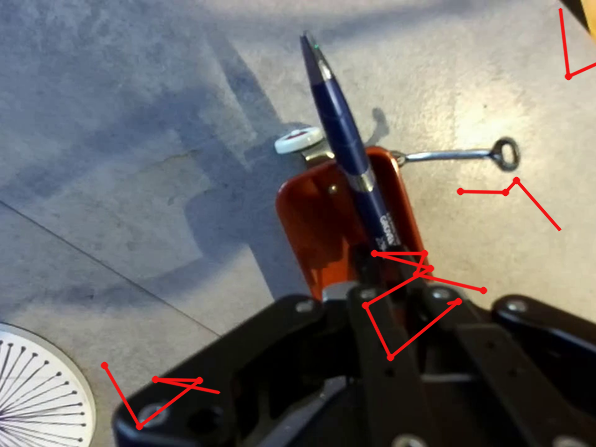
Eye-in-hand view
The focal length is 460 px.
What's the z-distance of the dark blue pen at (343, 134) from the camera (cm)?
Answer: 15.4
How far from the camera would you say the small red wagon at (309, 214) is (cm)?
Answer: 17.4
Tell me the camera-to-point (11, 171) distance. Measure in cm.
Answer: 19.6
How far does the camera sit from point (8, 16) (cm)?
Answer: 17.9
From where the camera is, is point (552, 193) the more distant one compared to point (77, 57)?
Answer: yes
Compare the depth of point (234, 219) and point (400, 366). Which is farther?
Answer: point (234, 219)
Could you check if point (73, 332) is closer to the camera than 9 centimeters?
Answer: no
